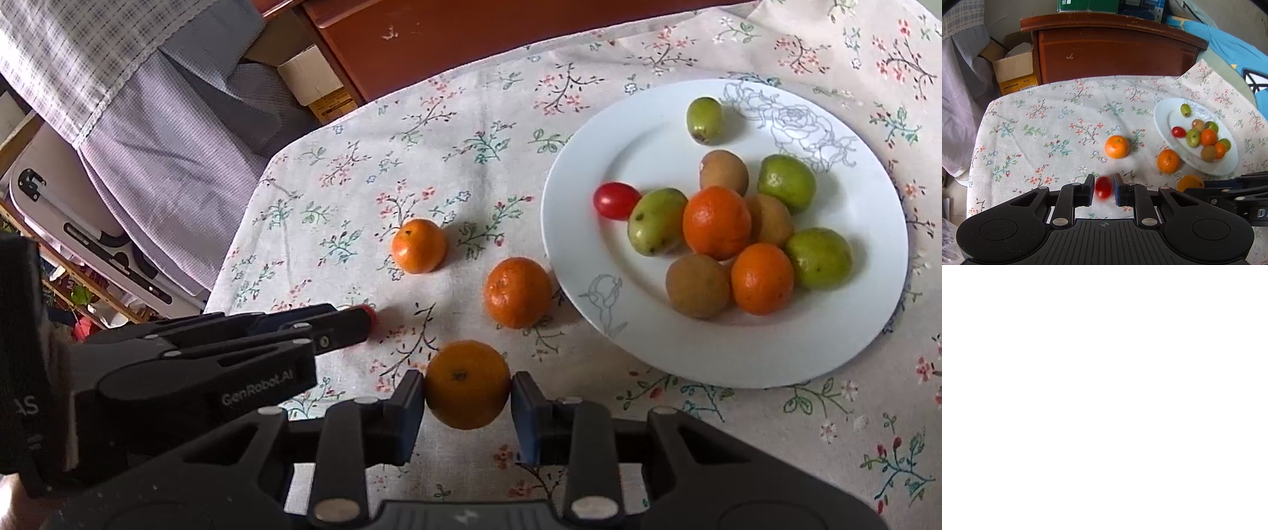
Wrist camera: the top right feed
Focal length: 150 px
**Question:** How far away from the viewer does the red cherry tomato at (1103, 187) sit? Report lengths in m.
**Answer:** 0.161 meters

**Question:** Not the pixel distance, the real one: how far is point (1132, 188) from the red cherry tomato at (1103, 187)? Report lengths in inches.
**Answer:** 2.4 inches

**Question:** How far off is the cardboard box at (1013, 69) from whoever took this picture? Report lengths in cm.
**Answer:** 34.2 centimeters

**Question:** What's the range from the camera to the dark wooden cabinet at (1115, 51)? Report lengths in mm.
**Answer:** 297 millimeters

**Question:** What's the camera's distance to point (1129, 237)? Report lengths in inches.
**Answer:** 2.0 inches

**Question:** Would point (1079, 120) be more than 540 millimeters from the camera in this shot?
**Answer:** no

